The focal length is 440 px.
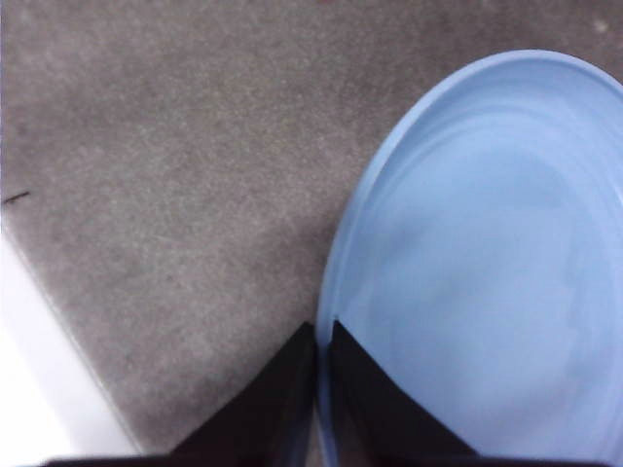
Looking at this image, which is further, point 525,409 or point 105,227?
point 525,409

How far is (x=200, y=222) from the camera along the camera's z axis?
0.526 ft

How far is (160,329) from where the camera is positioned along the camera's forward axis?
6.09 inches

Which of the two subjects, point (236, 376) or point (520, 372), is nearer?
point (236, 376)

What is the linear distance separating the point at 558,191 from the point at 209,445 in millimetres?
178

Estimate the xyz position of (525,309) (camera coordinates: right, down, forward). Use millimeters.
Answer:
(87, 33, 186)

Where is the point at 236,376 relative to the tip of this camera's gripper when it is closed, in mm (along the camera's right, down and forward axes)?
(-31, 22, 36)

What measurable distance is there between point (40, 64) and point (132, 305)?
0.294 feet

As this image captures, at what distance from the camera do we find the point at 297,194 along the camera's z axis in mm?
169

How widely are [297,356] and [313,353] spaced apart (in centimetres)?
1.0

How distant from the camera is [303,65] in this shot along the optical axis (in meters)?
0.175

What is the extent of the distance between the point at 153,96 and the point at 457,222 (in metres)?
0.124

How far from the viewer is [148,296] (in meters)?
0.155

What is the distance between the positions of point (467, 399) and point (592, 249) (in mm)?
88

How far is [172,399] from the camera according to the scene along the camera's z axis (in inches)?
6.06

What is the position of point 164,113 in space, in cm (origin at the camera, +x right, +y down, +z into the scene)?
(-5.6, -4.3, 16.1)

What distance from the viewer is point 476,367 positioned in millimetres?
178

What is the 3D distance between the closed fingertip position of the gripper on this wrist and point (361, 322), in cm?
3.4

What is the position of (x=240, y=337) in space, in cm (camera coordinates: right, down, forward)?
(-2.9, 3.8, 16.0)

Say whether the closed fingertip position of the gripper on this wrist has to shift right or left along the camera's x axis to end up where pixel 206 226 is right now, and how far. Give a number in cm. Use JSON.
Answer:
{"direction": "left", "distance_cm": 4.2}

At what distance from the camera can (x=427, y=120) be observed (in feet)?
0.514

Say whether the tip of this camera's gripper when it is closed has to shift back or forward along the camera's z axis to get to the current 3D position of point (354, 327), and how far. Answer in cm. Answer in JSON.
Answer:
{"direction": "forward", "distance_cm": 2.9}

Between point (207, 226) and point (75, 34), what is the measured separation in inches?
3.22

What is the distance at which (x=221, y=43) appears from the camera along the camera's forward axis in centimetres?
16.8

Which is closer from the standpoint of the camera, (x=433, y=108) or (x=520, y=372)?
(x=433, y=108)
